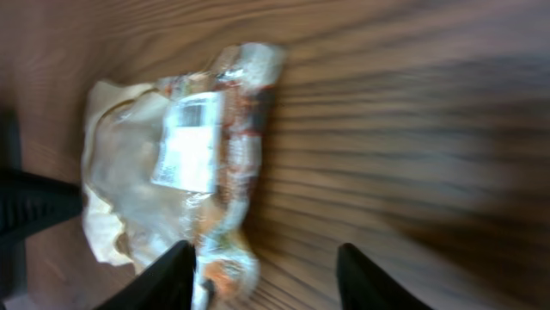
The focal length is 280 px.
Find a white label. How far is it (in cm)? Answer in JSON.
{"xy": [186, 168], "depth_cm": 14.0}
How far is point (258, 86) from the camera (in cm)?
13.2
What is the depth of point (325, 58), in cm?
12.1
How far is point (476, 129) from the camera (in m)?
0.09
